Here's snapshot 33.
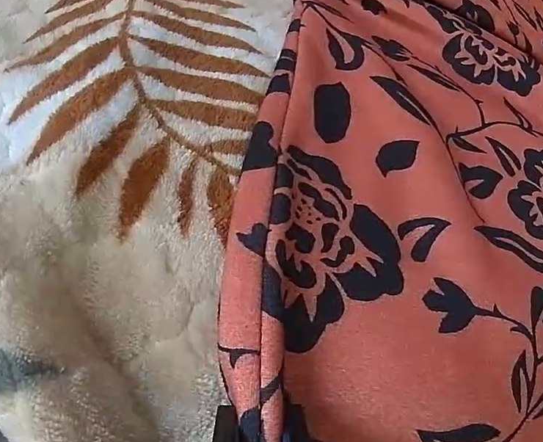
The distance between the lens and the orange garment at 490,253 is sixteen centimetres.
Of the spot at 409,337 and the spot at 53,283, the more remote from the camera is the spot at 409,337.
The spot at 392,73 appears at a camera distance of nineteen centimetres.
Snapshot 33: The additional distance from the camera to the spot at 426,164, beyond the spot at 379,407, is five centimetres.
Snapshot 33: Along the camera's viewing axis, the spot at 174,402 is eleven centimetres out.
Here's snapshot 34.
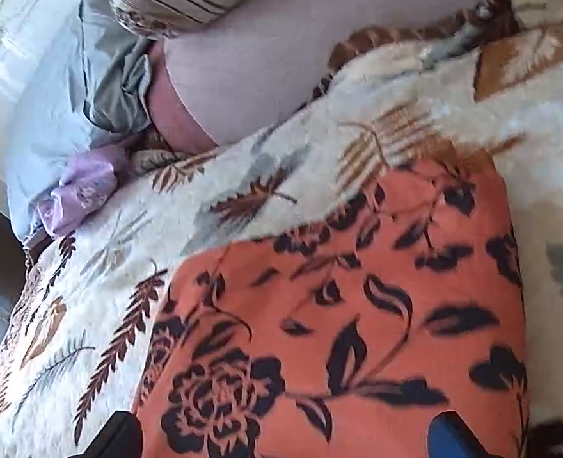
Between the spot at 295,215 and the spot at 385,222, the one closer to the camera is the spot at 385,222.
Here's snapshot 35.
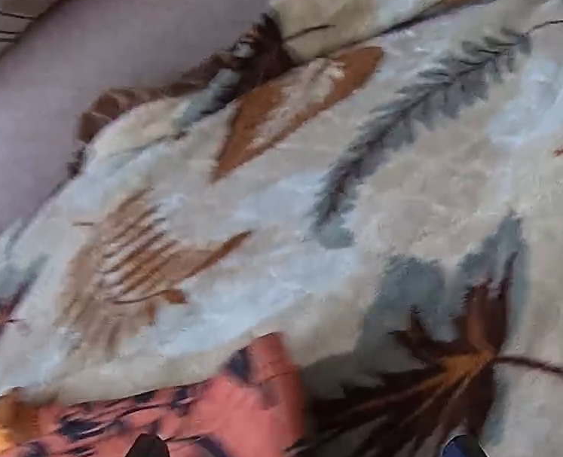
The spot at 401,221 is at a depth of twenty-five centimetres.
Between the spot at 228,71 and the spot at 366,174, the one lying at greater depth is the spot at 228,71.
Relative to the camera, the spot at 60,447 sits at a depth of twenty-two centimetres.
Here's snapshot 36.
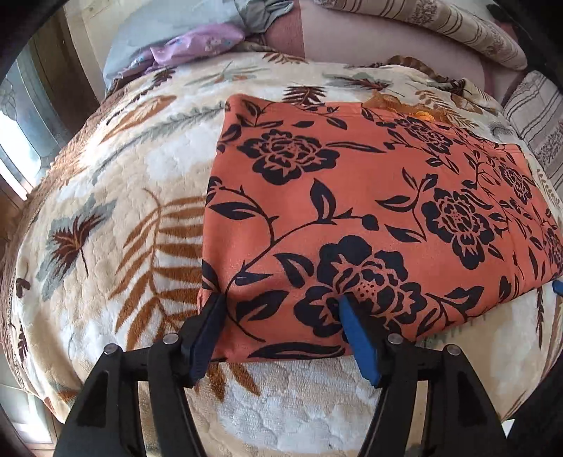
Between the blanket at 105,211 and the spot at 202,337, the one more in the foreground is the spot at 202,337.
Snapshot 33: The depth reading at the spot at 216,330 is twelve centimetres.
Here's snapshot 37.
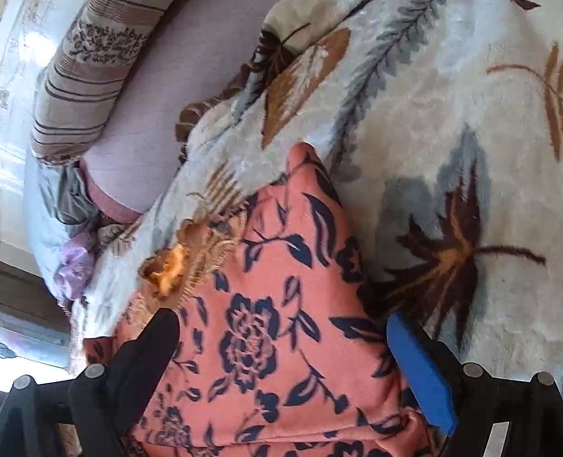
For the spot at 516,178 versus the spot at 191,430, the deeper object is the spot at 191,430.
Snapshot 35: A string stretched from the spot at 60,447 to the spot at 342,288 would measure eighteen centimetres.
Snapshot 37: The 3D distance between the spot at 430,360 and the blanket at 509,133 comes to thirteen centimetres.
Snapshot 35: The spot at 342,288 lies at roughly twenty-four centimetres from the camera.
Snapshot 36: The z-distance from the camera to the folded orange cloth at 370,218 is thirteen centimetres.
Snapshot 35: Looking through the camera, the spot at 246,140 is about thirty-seven centimetres away.
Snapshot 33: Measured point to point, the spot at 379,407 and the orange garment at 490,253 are eight centimetres apart.
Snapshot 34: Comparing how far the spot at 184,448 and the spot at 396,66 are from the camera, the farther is the spot at 396,66.
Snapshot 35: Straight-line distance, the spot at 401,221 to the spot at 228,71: twenty-five centimetres.
